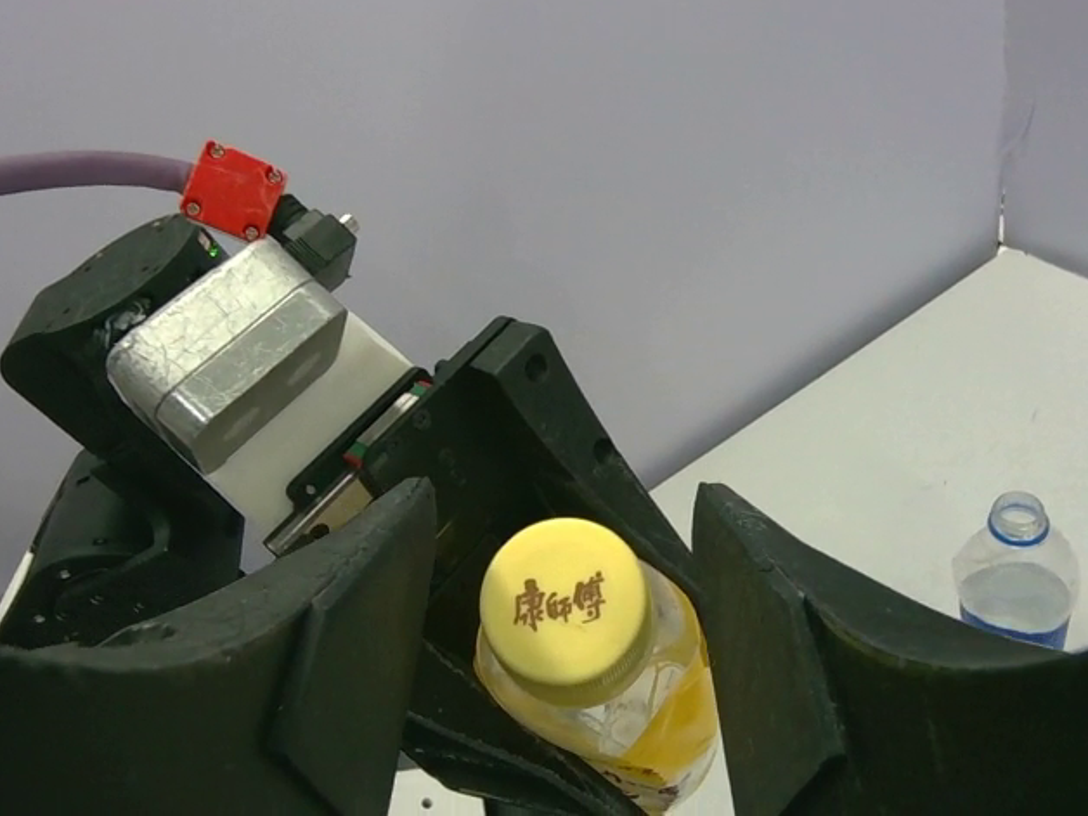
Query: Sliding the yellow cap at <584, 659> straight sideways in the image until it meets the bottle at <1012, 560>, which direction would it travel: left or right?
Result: right
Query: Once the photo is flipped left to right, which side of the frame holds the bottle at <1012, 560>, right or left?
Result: left
